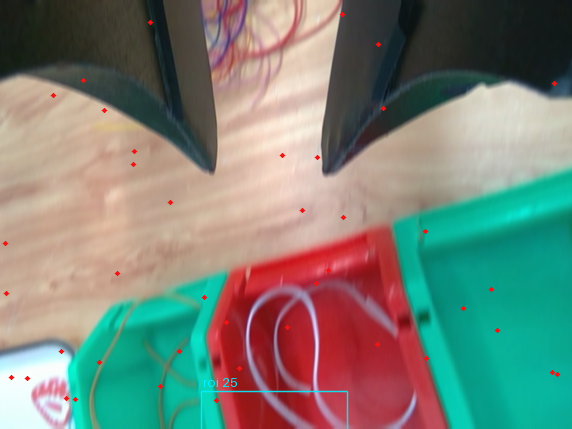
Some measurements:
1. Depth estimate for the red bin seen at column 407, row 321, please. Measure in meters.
0.198 m
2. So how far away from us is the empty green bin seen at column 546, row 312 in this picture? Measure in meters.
0.242 m
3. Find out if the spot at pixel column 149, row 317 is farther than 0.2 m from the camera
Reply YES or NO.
YES
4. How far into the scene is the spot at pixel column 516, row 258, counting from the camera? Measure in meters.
0.250 m
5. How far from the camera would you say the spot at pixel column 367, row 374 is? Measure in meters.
0.272 m
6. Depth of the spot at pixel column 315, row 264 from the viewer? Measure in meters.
0.253 m
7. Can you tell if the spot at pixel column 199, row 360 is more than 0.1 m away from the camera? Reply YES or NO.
YES
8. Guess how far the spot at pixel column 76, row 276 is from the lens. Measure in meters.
0.380 m
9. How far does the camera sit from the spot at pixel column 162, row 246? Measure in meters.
0.347 m
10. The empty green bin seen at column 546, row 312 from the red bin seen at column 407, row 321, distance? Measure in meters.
0.107 m
